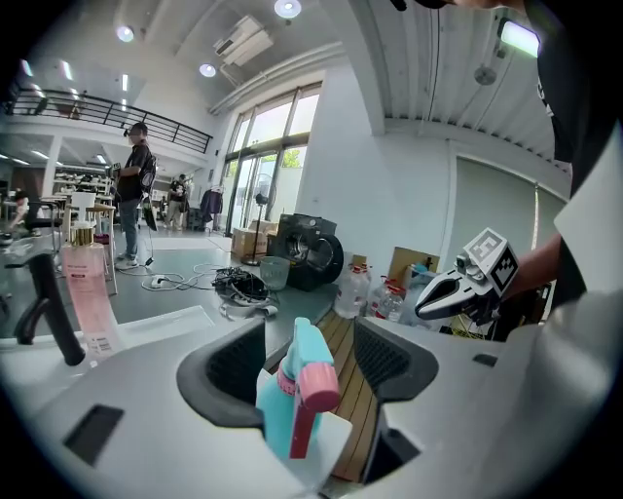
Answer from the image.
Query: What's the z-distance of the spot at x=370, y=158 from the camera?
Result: Roughly 2.03 metres.
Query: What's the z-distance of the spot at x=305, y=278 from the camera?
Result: Roughly 1.72 metres.
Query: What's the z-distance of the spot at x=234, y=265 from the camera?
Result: Roughly 2.05 metres.
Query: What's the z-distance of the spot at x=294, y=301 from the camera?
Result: Roughly 1.45 metres.
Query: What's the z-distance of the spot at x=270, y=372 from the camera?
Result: Roughly 0.69 metres.
